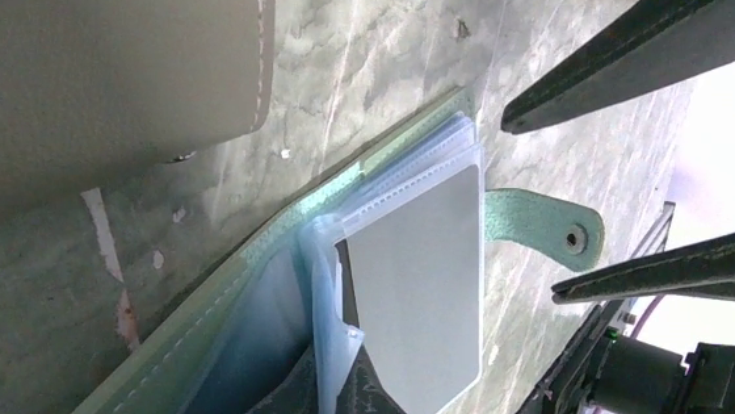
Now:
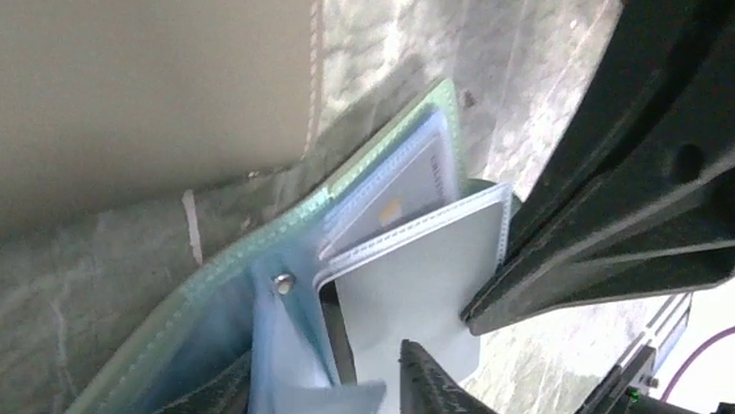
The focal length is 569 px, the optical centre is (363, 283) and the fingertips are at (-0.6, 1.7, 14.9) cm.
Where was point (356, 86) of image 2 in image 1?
[322, 18]
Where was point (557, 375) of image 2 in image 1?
[540, 327]
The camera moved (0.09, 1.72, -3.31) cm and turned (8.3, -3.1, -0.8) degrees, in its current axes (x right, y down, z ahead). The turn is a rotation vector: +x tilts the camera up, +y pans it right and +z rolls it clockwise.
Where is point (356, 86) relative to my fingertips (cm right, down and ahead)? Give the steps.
In image 1: (322, 18)
Lens distortion: small
Corrected for the turn = (322, 18) rotated by (-8.3, 3.1, 0.8) degrees = (357, 113)
Shift in y = 113 - 86 = 27 px
Pixels from centre = 113 - 283 = -170 px
Depth = (focal length · move down - pixels from centre · move ahead) / shift = (569 · 1.72 - (-170) · (-3.31)) / 27 = (978.68 - 562.7) / 27 = 415.98 / 27 = 15.4 cm
Right of the camera = (x - centre x) · depth / focal length = (356 - 363) · 15.4 / 569 = -0.2 cm
Down from the camera = (y - centre y) · depth / focal length = (86 - 283) · 15.4 / 569 = -5.3 cm
From the fingertips = (right, down, depth) - fingertips = (-0.2, -5.3, 15.4) - (-0.6, 1.7, 14.9) = (0.4, -7.0, 0.5) cm
Is that point where the fingertips would close? no
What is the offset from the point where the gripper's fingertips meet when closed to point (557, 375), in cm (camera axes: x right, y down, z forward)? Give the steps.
In image 1: (540, 327)
Lens distortion: small
Corrected for the turn = (540, 327) rotated by (-8.3, 3.1, 0.8) degrees = (578, 416)
Shift in y = 416 - 375 = 41 px
Pixels from centre = 416 - 283 = 133 px
Depth = (focal length · move down - pixels from centre · move ahead) / shift = (569 · 1.72 - 133 · (-3.31)) / 41 = (978.68 - (-440.23)) / 41 = 1418.91 / 41 = 34.6 cm
Right of the camera = (x - centre x) · depth / focal length = (557 - 363) · 34.6 / 569 = 11.8 cm
Down from the camera = (y - centre y) · depth / focal length = (375 - 283) · 34.6 / 569 = 5.6 cm
From the fingertips = (right, down, depth) - fingertips = (11.8, 5.6, 34.6) - (-0.6, 1.7, 14.9) = (12.4, 3.9, 19.7) cm
Is that point where the fingertips would close? no
